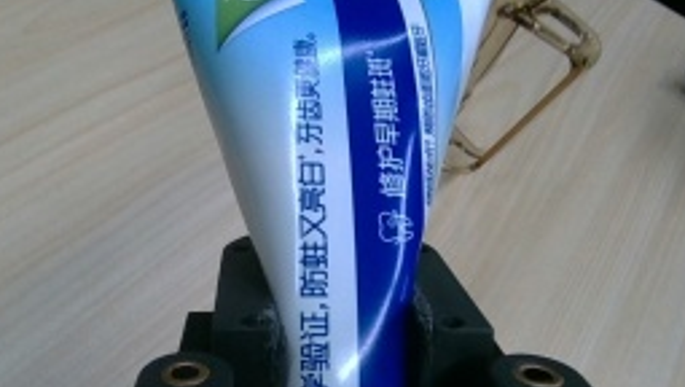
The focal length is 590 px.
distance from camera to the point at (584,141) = 35 centimeters
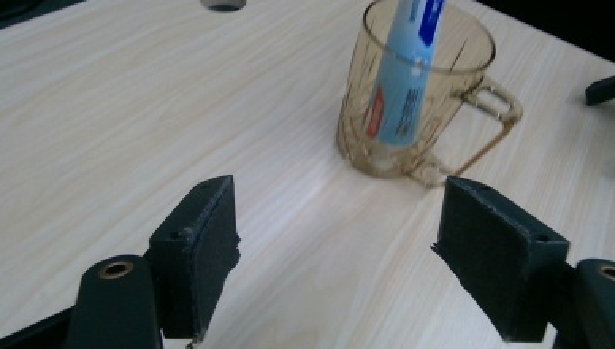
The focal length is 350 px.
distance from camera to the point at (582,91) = 36 centimeters
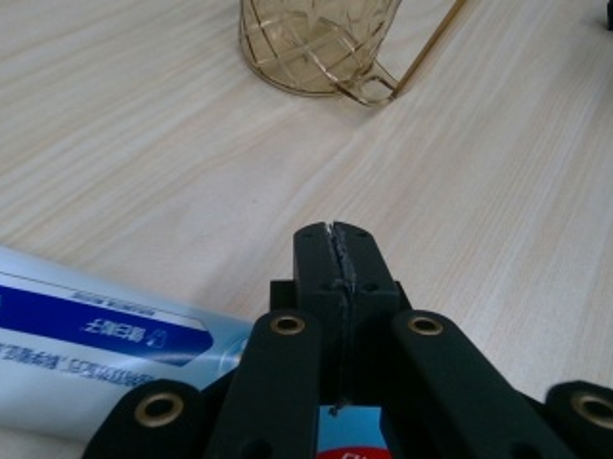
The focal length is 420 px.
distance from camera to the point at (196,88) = 19 centimeters
